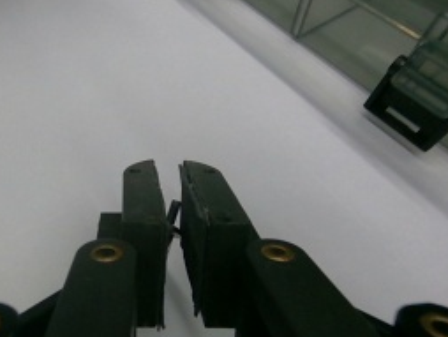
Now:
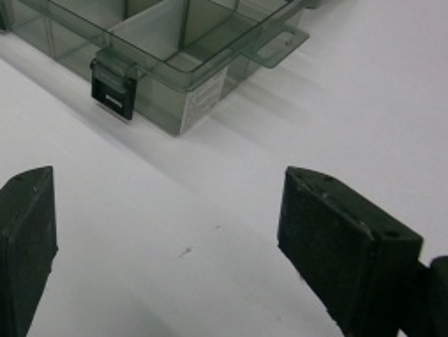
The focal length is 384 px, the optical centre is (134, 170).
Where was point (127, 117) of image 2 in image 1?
[423, 147]
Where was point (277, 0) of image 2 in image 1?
out of view
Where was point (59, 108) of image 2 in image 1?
[308, 114]
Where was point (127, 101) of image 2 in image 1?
[442, 129]
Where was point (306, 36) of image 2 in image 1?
out of view
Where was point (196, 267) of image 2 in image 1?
out of view
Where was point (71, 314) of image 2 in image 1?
out of view
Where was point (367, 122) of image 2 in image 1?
out of view
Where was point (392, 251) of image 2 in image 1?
on the gripper
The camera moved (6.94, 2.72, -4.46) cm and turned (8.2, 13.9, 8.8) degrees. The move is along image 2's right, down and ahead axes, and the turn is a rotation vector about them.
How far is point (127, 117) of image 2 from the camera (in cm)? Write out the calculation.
Same point in image 1: (423, 147)
Lens distortion: small
With the camera's turn undone = (423, 147) rotated by (-8.2, -13.9, -8.8) degrees = (295, 170)
Disparity in x = 295 - 127 = 168 px
Pixels from centre = 295 - 134 = 161 px
Depth = (focal length * move right - pixels from centre * move ahead) / disparity = (384 * 6.94 - 161 * (-4.46)) / 168 = (2664.96 - (-718.06)) / 168 = 3383.02 / 168 = 20.1 cm
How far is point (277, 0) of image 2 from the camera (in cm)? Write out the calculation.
Same point in image 1: out of view, so can't triangulate
Depth by eye: about 25.1 cm
